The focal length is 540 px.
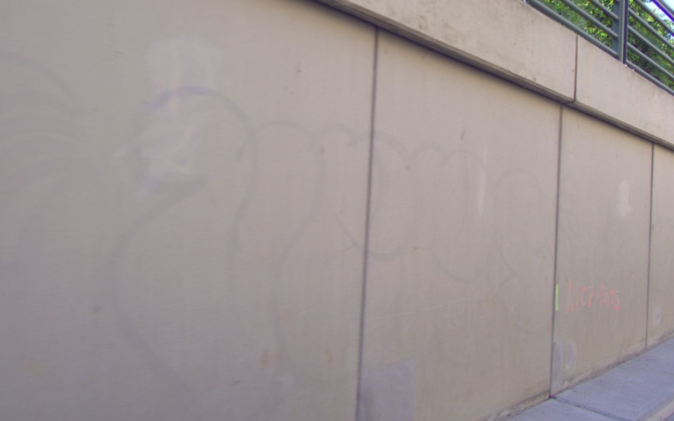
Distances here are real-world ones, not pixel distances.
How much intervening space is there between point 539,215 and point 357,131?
5.97ft

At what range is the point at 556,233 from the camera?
4.03 meters

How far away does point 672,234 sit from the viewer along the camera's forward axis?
577 centimetres

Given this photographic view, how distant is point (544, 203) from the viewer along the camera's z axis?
3.90 m

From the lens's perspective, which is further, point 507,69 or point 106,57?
point 507,69

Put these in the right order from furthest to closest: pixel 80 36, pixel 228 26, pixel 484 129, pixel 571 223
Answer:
1. pixel 571 223
2. pixel 484 129
3. pixel 228 26
4. pixel 80 36

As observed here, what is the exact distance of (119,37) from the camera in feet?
6.17

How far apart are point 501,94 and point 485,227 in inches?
33.6

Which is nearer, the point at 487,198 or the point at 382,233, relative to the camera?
the point at 382,233

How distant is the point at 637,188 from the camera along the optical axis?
201 inches

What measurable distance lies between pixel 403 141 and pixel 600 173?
97.0 inches

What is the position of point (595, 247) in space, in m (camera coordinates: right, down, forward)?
(2.11, 0.29, 4.47)

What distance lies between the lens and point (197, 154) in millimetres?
2094

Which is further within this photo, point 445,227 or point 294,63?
point 445,227

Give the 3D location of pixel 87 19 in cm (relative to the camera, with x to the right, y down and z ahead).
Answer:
(-85, -63, 181)

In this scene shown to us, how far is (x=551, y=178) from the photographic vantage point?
3.98 meters

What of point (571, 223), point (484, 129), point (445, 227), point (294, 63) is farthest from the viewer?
point (571, 223)

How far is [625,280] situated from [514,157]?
213cm

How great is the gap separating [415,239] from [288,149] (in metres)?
0.96

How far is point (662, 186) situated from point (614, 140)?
1.26m

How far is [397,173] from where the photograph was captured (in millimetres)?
2871

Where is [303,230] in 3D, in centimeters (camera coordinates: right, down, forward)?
(-16, 9, 246)

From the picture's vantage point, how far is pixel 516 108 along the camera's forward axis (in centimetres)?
366
